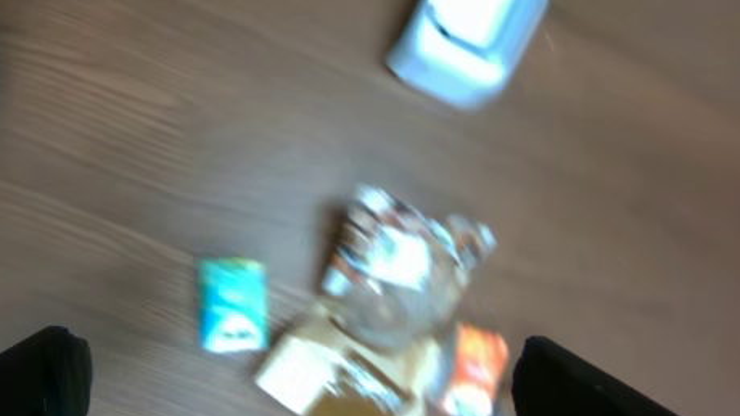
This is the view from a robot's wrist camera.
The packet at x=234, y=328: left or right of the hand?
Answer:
left
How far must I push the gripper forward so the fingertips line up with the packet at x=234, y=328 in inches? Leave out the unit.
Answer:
10.0
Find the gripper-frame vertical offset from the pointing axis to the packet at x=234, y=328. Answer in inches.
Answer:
down by 8.8
